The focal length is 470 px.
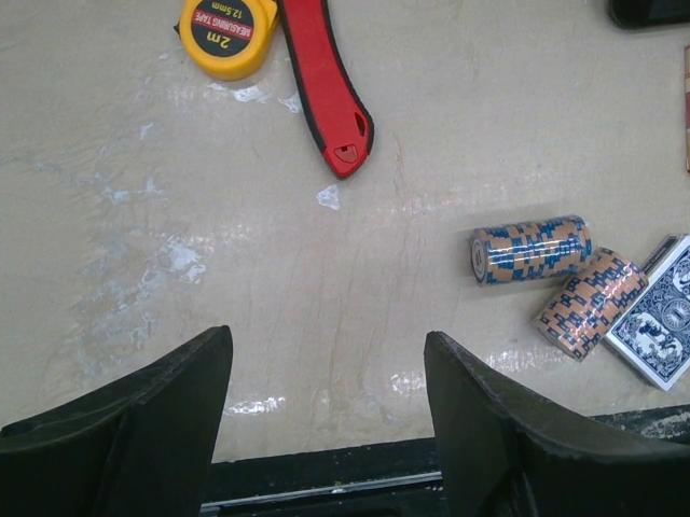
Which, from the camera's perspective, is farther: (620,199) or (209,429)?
(620,199)

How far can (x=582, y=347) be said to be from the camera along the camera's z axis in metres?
0.294

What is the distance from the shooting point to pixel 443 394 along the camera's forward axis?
0.117 metres

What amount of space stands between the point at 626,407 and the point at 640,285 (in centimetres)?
10.3

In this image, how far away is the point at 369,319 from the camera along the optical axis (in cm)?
32.9

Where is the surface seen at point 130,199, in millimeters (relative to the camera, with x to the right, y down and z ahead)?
(-148, -40, 321)

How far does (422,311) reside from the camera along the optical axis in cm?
32.9

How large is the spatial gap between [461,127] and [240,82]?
6.11 inches

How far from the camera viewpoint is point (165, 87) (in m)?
0.317

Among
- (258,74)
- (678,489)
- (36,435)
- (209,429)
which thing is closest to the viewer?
(678,489)

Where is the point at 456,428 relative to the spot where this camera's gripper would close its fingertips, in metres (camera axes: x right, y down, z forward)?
(0.031, 0.013, -0.045)

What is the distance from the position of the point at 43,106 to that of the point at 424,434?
350 millimetres

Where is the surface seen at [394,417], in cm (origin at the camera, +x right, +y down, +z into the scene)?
(3.5, 11.4, 33.4)

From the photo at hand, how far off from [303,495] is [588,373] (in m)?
0.226

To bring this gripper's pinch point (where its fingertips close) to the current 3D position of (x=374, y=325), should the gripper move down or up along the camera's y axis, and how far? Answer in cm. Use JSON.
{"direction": "down", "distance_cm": 2.3}

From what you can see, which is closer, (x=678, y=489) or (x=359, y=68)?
(x=678, y=489)

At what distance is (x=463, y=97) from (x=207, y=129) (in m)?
0.178

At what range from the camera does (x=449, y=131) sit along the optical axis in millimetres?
322

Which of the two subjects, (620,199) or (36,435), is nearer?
(36,435)

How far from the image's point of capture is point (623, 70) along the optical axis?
32.2 cm

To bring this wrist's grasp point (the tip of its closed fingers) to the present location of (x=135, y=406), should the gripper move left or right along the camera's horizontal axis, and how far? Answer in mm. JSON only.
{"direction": "left", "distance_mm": 32}

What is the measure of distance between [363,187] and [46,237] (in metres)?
0.222

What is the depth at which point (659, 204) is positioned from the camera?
0.328 m

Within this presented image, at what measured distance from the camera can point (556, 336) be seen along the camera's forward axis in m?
0.295

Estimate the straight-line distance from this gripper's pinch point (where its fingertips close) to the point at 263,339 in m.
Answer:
0.190

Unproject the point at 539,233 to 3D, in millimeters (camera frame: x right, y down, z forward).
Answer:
(123, -16, 292)

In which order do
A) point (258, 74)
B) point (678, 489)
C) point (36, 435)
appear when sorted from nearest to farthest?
point (678, 489) < point (36, 435) < point (258, 74)
